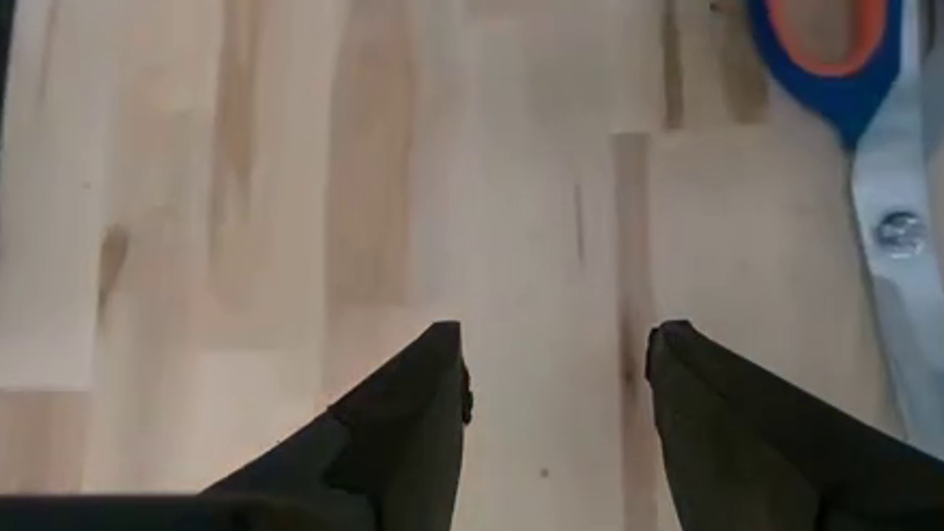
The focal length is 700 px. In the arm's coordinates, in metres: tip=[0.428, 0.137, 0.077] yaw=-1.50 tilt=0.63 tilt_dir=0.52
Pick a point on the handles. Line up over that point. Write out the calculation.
Handles: pixel (895, 13)
Going straight down, the gripper lands at: (633, 355)
Offset right in the image ≈ 0.071 m
Offset up in the image ≈ 0.086 m
Image right, in the arm's axes = (cos(yaw), sin(yaw)) = (cos(-1.50), sin(-1.50)) = (0.071, -0.997)
Image up, in the arm's axes = (-sin(yaw), cos(yaw)) = (0.997, 0.071)
Move = offset right * image right + offset up * image up = 0.071 * (0.071, -0.997) + 0.086 * (0.997, 0.071) = (0.091, -0.065) m
New position = tip + move = (0.428, 0.137) + (0.091, -0.065) = (0.519, 0.072) m
Length of the move = sqrt(0.091^2 + (-0.065)^2) = 0.112 m
Lined up before the move (within 0.02 m)? 0.112 >= 0.02, so no
